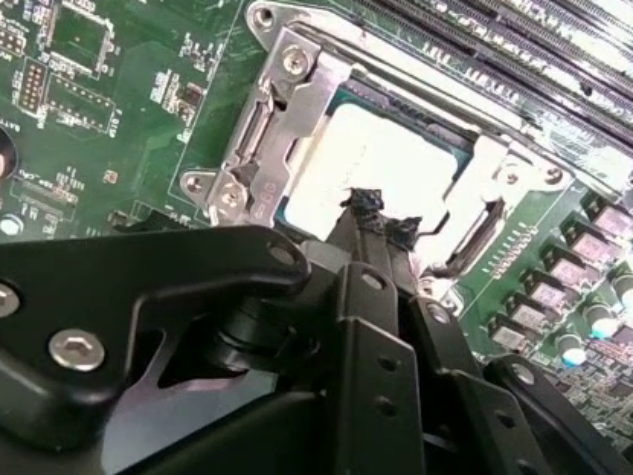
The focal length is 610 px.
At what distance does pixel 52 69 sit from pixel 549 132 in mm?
144

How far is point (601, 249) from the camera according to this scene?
18.2cm

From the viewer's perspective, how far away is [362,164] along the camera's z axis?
17.6 cm

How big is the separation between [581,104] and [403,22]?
0.05 m

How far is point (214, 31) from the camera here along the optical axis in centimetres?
17.0

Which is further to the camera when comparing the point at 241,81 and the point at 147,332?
the point at 241,81

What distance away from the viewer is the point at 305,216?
0.612 ft

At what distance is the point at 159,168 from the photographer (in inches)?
7.59

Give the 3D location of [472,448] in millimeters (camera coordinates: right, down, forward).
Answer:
(22, 30, 85)

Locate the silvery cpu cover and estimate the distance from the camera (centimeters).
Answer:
[279,106], 17.3 centimeters

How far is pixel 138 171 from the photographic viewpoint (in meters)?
0.19

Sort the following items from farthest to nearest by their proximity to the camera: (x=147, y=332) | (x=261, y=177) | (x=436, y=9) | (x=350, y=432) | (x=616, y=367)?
(x=616, y=367) → (x=261, y=177) → (x=436, y=9) → (x=147, y=332) → (x=350, y=432)

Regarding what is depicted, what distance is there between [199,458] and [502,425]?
0.05 metres

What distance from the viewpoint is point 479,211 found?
18.1 centimetres

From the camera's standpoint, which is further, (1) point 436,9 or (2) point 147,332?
(1) point 436,9

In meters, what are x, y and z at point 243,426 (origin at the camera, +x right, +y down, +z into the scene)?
(-0.009, 0.024, 0.076)

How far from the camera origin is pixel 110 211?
203 millimetres

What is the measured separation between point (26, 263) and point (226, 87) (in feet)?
0.35
